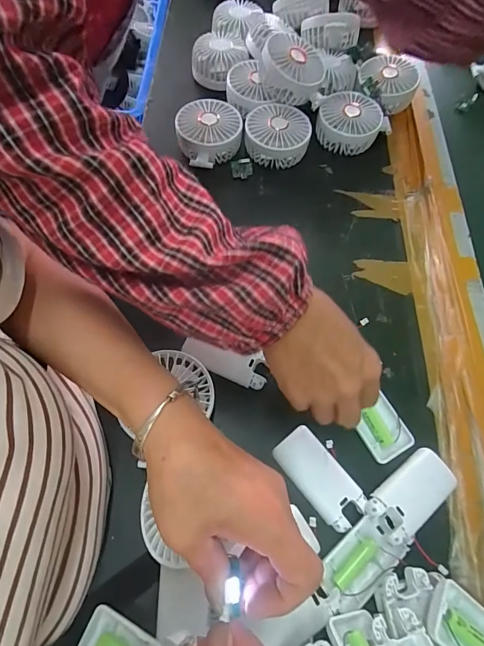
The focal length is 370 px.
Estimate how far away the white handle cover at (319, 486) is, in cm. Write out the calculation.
Endpoints: (279, 443), (351, 526)
Actual span ≈ 10.3 cm
Span in the image = √((351 - 279)² + (526 - 443)²) = 110 px
Depth = focal length × actual span / span in the image = 370 × 10.3 / 110 = 34.6 cm
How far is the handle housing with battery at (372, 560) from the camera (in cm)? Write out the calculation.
Endpoints: (401, 514), (327, 601)
Actual span ≈ 9.8 cm
Span in the image = √((401 - 327)² + (601 - 514)²) = 114 px
Depth = focal length × actual span / span in the image = 370 × 9.8 / 114 = 31.8 cm
